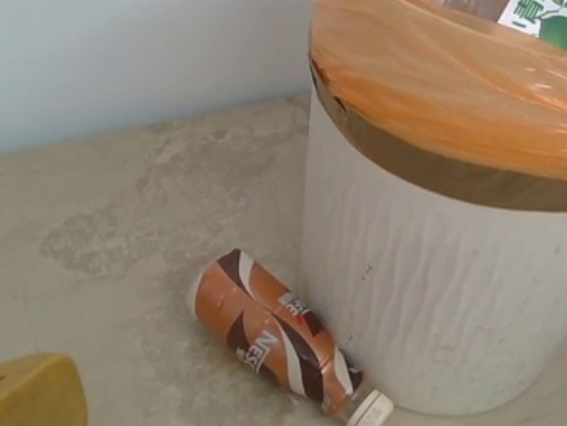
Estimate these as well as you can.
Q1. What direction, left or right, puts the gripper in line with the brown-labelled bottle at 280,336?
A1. left

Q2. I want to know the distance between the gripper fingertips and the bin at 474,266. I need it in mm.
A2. 251 millimetres

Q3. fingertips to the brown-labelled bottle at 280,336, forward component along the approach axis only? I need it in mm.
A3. 246 millimetres

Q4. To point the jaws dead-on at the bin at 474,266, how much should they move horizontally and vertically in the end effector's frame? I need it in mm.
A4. 53 millimetres right, then 132 millimetres down

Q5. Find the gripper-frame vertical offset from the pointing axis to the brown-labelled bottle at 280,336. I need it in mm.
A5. 221 millimetres down

